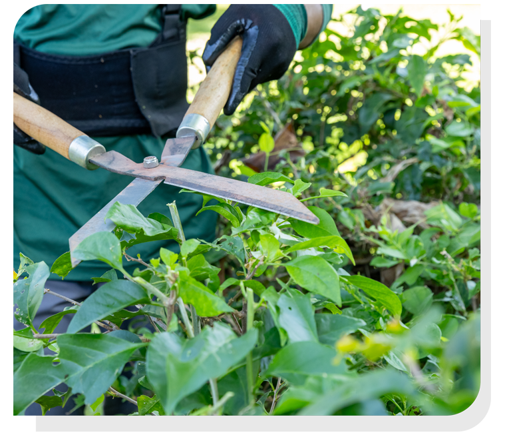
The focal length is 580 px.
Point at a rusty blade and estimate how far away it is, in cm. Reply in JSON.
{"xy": [209, 185], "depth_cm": 59.8}
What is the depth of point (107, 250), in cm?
48.0
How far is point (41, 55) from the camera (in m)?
0.894
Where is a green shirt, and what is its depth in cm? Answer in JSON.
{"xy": [90, 190], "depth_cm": 97.9}
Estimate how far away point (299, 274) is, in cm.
48.6
